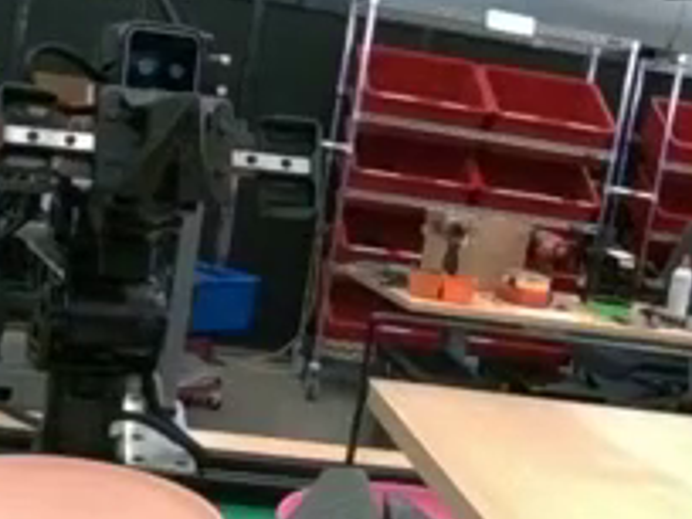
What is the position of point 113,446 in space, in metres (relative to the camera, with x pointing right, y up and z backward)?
(-0.158, -0.126, -0.728)

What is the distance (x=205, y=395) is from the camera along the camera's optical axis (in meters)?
3.555

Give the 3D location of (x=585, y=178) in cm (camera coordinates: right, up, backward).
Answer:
(87.7, 29.7, -419.8)

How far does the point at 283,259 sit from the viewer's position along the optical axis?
4.001m

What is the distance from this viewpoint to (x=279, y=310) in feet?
13.161

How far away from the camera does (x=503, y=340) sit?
334.3cm

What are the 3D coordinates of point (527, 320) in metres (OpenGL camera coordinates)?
(0.468, -0.163, -2.925)

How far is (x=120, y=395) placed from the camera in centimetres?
73.5

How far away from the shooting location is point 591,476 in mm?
426

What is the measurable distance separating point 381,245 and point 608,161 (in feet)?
3.070

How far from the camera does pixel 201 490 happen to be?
2.412 feet

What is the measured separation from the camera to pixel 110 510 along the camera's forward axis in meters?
0.651

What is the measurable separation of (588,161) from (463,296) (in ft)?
4.520

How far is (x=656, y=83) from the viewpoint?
460.5cm
